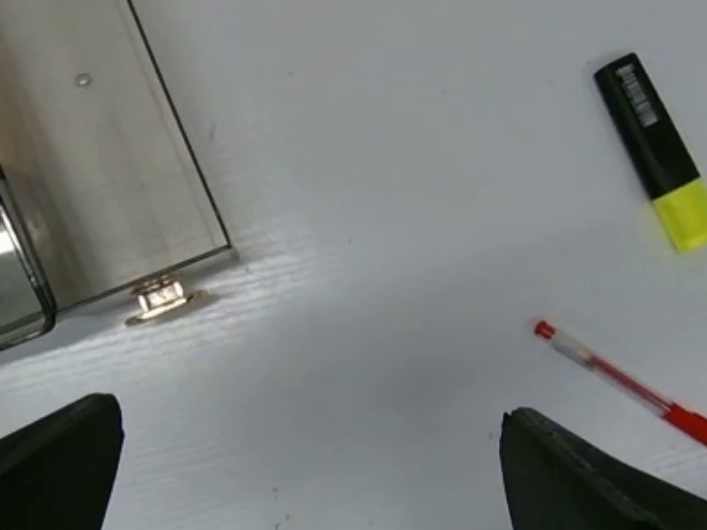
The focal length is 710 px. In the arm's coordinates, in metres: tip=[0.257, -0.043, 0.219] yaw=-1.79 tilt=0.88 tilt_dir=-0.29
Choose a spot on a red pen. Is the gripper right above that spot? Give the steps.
Red pen: pixel (695, 425)
Where the gripper would land: (293, 369)
Gap right in the image ≈ 0.215 m
Gap up in the image ≈ -0.030 m
Image right, in the arm's axes = (cos(yaw), sin(yaw)) = (cos(-1.79), sin(-1.79)) = (-0.217, -0.976)
Image up, in the arm's axes = (-sin(yaw), cos(yaw)) = (0.976, -0.217)
Move = gap right * image right + gap up * image up = 0.215 * (-0.217, -0.976) + (-0.030) * (0.976, -0.217) = (-0.076, -0.203) m
Target = tip + move = (0.257, -0.043) + (-0.076, -0.203) = (0.181, -0.246) m
Distance to move = sqrt((-0.076)^2 + (-0.203)^2) = 0.217 m
Lined up (within 0.02 m)? 0.217 >= 0.02, so no
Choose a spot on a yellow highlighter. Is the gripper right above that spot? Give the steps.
Yellow highlighter: pixel (670, 178)
Where the gripper would land: (293, 369)
Gap right in the image ≈ 0.192 m
Gap up in the image ≈ 0.098 m
Image right, in the arm's axes = (cos(yaw), sin(yaw)) = (cos(-1.79), sin(-1.79)) = (-0.217, -0.976)
Image up, in the arm's axes = (-sin(yaw), cos(yaw)) = (0.976, -0.217)
Move = gap right * image right + gap up * image up = 0.192 * (-0.217, -0.976) + 0.098 * (0.976, -0.217) = (0.054, -0.209) m
Target = tip + move = (0.257, -0.043) + (0.054, -0.209) = (0.311, -0.252) m
Distance to move = sqrt(0.054^2 + (-0.209)^2) = 0.216 m
Lined up (within 0.02 m)? 0.216 >= 0.02, so no
